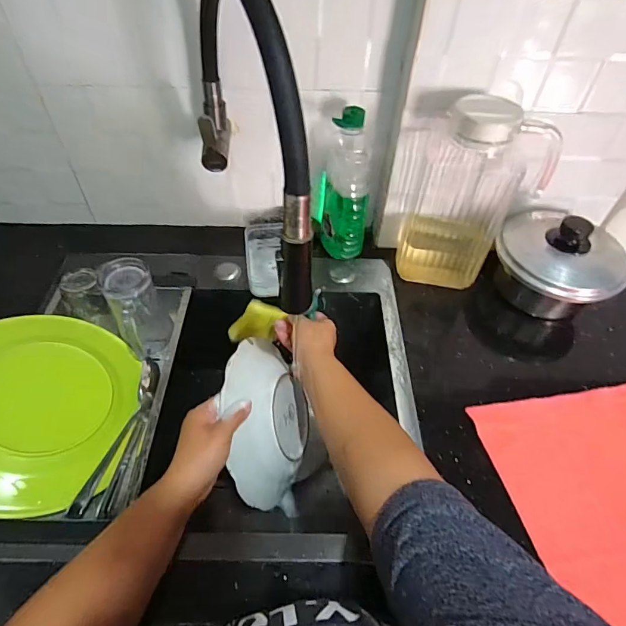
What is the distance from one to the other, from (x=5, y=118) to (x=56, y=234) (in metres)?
0.179

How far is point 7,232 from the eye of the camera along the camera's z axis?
2.176 ft

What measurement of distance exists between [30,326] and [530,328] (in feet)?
2.310

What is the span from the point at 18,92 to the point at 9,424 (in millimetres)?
447

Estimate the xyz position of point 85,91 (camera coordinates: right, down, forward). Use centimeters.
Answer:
(-31.8, -31.0, 57.0)

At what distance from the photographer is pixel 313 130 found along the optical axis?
59.4cm

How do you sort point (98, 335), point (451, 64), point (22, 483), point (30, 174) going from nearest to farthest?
point (22, 483) → point (451, 64) → point (98, 335) → point (30, 174)

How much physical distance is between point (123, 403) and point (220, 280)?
22.9 centimetres

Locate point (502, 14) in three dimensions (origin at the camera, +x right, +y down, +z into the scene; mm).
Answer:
(206, -327, 456)

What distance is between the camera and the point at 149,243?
2.508 ft

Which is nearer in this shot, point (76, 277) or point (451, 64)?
point (451, 64)

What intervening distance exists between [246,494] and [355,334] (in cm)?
29.2

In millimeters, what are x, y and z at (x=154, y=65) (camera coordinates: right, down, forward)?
(-209, -327, 540)

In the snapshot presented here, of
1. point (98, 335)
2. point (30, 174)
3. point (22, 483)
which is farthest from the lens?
point (30, 174)

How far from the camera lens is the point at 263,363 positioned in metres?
0.507

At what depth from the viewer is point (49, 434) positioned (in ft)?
1.518

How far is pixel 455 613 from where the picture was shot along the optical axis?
0.242 m

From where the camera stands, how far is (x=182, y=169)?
0.641m

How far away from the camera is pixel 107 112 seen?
0.589 m

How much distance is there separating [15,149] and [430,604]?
757mm

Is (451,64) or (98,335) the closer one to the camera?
(451,64)

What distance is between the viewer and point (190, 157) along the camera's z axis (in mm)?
627
